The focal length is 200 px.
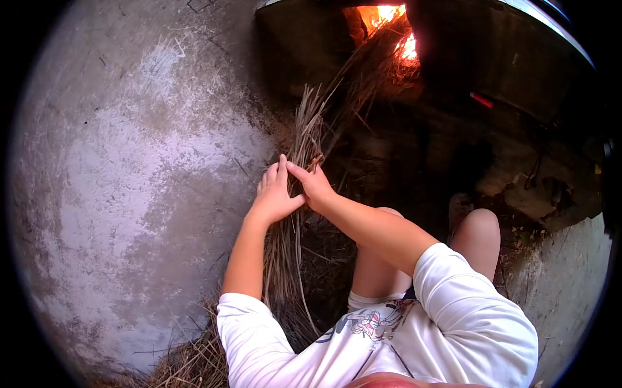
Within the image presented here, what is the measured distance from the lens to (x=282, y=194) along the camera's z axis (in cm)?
37.6

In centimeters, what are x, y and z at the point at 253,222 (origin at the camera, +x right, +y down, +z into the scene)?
(-10.8, 5.8, 33.3)

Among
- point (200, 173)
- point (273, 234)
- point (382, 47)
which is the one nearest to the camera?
point (273, 234)

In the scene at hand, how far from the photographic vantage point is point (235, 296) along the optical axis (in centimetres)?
29.8

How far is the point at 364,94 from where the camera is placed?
534 millimetres

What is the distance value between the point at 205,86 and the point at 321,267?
840mm

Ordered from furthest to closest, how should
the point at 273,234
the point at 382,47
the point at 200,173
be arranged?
the point at 200,173 → the point at 382,47 → the point at 273,234

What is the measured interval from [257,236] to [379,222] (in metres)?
0.212

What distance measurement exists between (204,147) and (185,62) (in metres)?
0.296

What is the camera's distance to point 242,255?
328 mm

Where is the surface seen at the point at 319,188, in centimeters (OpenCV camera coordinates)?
(0.9, -0.3, 37.9)

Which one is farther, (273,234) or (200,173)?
(200,173)

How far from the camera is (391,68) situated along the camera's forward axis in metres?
0.534

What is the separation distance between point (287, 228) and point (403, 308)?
0.296 m

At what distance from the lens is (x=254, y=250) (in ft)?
1.103

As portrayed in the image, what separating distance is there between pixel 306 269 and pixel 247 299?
61.6 cm

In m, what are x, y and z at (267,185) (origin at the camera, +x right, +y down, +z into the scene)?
(-0.095, -0.009, 0.391)

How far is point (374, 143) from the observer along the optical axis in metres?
0.865

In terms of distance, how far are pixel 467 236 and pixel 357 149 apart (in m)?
0.671

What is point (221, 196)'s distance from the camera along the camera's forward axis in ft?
2.330

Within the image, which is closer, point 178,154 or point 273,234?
point 273,234

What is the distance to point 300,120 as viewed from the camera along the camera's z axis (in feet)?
1.335
